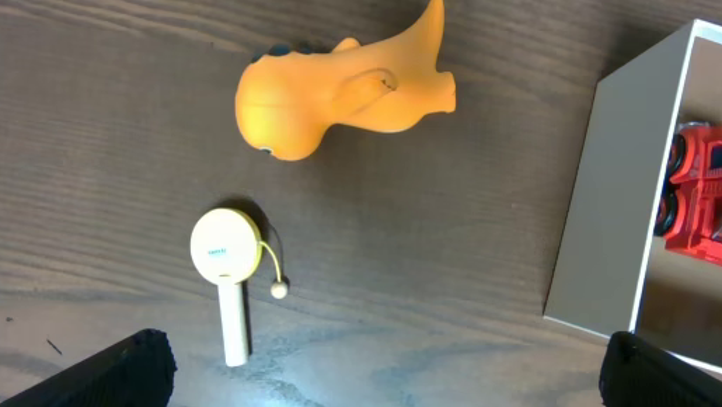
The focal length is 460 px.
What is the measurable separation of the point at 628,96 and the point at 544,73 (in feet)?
0.23

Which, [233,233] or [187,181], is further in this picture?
[187,181]

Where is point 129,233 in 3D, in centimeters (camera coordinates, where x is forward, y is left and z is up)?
(31.8, 15.8, -2.1)

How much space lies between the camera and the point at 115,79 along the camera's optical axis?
329 mm

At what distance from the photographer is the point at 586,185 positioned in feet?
1.03

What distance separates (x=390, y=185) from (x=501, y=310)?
0.12m

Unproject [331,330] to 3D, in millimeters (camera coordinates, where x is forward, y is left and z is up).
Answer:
(317, 20, -87)

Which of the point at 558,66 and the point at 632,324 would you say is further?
the point at 558,66

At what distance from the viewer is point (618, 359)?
86 millimetres

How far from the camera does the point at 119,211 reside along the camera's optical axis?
32.0 cm

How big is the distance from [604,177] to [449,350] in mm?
157

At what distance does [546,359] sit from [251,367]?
206mm

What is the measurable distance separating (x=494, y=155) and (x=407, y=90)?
100 millimetres

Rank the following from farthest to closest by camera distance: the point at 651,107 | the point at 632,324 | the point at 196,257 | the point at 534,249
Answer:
the point at 534,249, the point at 196,257, the point at 651,107, the point at 632,324

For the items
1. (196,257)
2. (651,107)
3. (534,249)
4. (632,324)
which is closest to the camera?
(632,324)

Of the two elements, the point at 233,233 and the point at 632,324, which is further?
the point at 233,233

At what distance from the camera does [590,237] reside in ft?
0.95

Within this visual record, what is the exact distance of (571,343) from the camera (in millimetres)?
322

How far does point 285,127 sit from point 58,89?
7.08 inches

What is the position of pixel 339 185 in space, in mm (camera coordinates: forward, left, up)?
(328, 15, 13)

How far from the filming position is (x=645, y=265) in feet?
0.75

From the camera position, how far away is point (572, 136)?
0.34 metres

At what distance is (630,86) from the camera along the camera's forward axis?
0.29 meters
